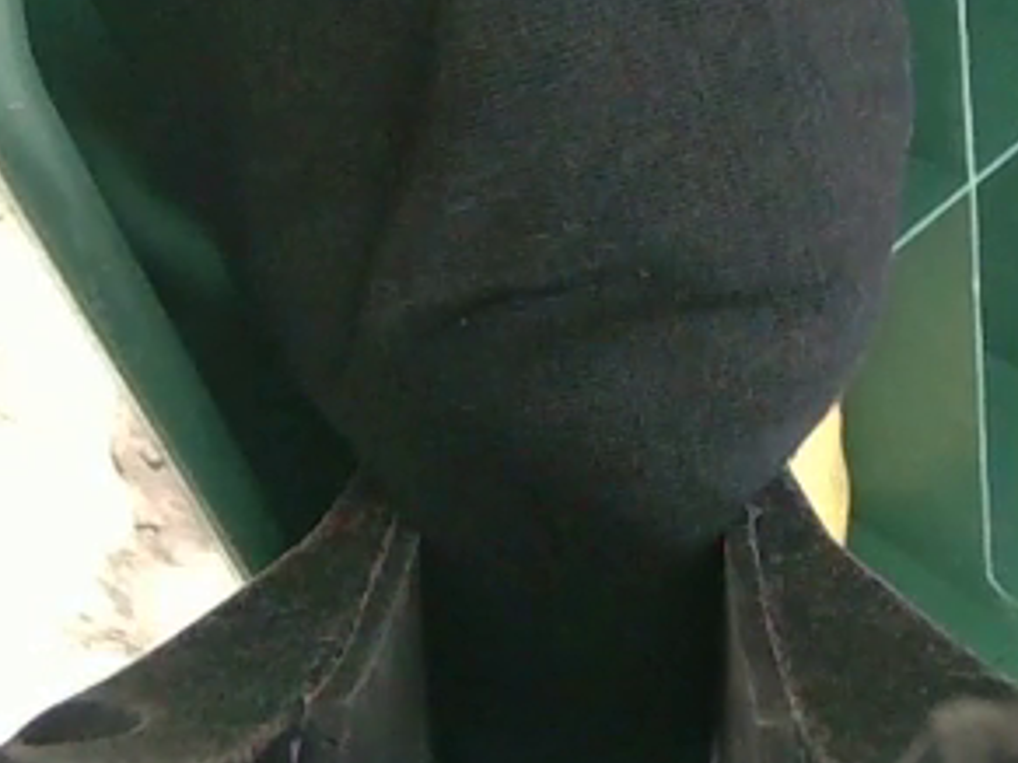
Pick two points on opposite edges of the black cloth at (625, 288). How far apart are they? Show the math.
True span ~ 5.1 cm
Edges: (332, 420), (900, 166)
Apparent span = sqrt((900 - 332)**2 + (420 - 166)**2) = 622 px
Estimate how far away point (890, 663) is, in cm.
8.3
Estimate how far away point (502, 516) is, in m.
0.107
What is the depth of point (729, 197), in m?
0.102
